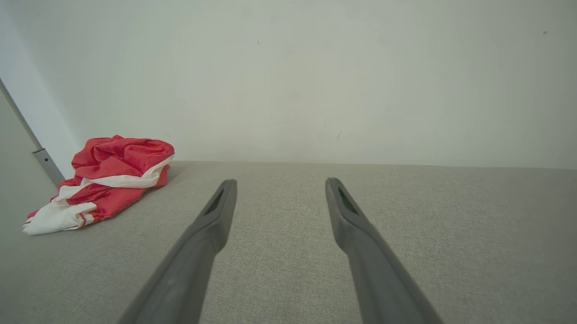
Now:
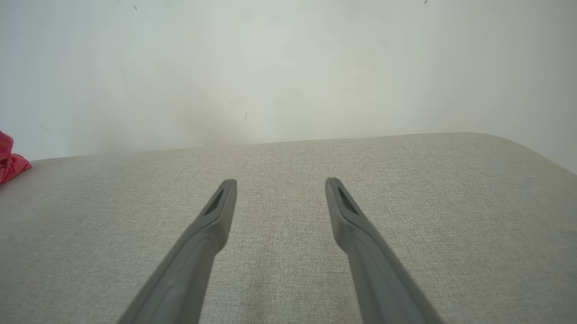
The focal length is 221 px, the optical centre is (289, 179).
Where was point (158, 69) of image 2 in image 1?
[270, 93]
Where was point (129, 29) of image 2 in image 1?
[252, 60]
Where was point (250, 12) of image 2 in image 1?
[360, 45]
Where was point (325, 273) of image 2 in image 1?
[467, 294]
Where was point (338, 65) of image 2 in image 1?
[442, 92]
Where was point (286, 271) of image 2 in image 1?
[428, 286]
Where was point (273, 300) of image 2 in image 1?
hidden
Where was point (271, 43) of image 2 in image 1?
[376, 71]
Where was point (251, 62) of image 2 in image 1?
[353, 88]
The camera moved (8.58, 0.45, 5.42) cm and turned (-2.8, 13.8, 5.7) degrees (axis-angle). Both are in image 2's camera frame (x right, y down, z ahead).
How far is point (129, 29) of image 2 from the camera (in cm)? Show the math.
Match in image 1: (252, 60)
Lens distortion: too large to triangulate
Depth ≈ 45.5 cm
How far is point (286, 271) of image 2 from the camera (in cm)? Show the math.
Match in image 1: (428, 286)
Lens distortion: small
Corrected for the turn = (428, 286) rotated by (2.8, -13.8, -5.7) degrees = (368, 252)
Shift in x = 368 - 286 = 82 px
Pixels from centre = 368 - 289 = 79 px
Depth = (focal length · move right - pixels from centre · move ahead) / shift = (221 · 8.58 - 79 · 5.42) / 82 = (1896.18 - 428.18) / 82 = 1468 / 82 = 17.9 cm
